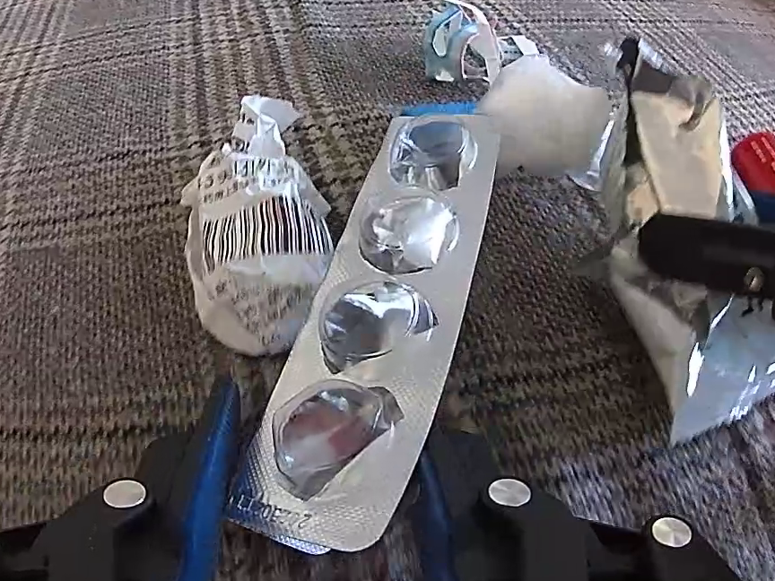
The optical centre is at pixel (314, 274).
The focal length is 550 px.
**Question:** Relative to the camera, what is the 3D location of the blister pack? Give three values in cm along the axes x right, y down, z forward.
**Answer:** (1.2, 1.5, 10.9)

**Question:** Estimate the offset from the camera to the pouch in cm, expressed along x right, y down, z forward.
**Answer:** (8.9, -1.9, 11.6)

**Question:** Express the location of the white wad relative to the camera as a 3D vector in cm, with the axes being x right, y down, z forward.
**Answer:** (6.3, -4.0, 14.4)

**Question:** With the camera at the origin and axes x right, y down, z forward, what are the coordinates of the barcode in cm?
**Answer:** (-1.5, -0.3, 13.3)

